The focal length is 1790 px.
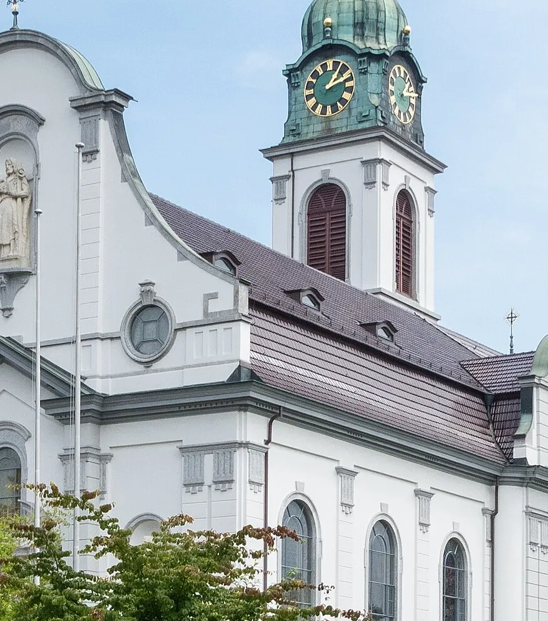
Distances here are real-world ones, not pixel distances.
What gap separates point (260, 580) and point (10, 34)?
15.1 meters

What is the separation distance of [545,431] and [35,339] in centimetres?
1896

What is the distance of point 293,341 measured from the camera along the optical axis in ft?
139

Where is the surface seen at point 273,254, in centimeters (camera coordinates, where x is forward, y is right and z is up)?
(5288, -3, 166)

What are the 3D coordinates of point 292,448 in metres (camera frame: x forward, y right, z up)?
(41.01, 0.42, -3.18)

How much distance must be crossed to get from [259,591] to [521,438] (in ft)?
97.0

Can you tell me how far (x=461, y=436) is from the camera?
5001cm

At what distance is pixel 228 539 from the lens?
876 inches

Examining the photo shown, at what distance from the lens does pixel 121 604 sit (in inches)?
855

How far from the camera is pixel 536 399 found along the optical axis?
172 feet

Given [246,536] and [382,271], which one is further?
[382,271]

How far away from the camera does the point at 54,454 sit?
40856 millimetres

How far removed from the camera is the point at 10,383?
138 ft

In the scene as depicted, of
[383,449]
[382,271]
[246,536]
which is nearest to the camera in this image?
[246,536]

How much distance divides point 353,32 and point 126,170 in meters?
25.3

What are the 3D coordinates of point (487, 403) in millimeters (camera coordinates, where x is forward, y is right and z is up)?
(53335, 6334, -2780)

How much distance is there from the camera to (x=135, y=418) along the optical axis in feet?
133

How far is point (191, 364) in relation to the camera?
40.0 m

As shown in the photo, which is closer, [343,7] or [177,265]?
[177,265]

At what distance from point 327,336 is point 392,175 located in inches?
808

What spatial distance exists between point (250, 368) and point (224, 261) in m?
4.87

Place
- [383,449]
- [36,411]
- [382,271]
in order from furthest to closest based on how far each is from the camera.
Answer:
[382,271], [383,449], [36,411]
